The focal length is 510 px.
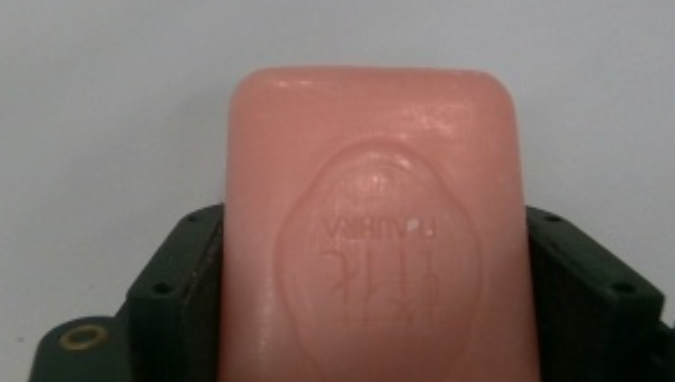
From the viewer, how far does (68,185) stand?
0.115 metres

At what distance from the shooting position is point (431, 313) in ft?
0.252

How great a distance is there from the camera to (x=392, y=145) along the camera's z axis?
8.3 cm

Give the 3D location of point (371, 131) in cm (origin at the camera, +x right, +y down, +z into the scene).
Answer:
(0.5, -1.0, 8.3)

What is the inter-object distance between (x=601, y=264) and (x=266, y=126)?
0.182ft

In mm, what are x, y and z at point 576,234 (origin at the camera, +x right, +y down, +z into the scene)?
(39, 7, 85)

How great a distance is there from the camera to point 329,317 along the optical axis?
7.6cm

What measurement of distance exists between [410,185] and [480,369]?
0.030 metres

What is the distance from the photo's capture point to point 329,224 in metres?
0.079

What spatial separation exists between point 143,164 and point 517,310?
0.285 ft

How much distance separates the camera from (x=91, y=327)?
0.065 meters

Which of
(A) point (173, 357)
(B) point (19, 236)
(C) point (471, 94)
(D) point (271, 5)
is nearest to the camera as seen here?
(A) point (173, 357)

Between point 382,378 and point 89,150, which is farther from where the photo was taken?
point 89,150

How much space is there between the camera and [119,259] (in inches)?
4.35

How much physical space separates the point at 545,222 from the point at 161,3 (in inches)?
4.17

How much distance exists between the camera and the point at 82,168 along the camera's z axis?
0.116 meters

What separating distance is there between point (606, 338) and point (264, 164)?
2.19 inches

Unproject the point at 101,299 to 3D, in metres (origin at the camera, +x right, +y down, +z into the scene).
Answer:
(-0.052, 0.024, 0.108)

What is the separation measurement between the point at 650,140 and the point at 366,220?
0.086 metres

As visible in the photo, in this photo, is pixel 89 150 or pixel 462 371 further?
pixel 89 150

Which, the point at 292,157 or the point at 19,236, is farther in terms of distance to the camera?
the point at 19,236

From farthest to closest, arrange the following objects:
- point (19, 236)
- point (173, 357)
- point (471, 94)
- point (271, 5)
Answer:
1. point (271, 5)
2. point (19, 236)
3. point (471, 94)
4. point (173, 357)

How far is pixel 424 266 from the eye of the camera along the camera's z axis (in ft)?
0.257
